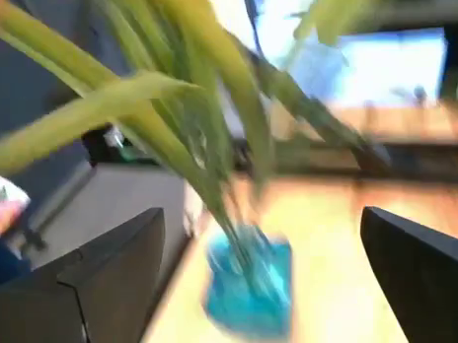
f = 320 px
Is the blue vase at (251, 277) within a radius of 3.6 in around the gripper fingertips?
No.

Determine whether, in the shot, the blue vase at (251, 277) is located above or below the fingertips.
Below.

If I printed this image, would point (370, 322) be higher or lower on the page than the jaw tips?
Lower.

